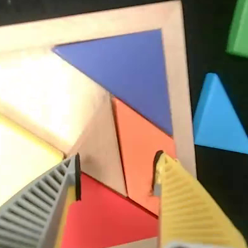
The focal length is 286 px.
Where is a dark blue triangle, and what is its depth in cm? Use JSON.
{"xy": [130, 68], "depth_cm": 13.1}
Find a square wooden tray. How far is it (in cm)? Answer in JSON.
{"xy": [180, 87], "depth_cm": 13.6}
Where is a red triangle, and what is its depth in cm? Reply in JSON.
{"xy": [102, 220], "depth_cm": 14.4}
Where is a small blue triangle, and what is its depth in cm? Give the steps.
Pixel: (215, 118)
Edges: (193, 131), (236, 111)
Span in pixels = sqrt((236 - 193)^2 + (131 - 111)^2) = 47 px
Physical span ≈ 2.2 cm
Depth = focal length * physical span / span in pixels = 286 * 2.2 / 47 = 13.4 cm
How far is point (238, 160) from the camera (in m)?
0.151
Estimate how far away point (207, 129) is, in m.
0.140
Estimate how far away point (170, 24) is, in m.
0.129
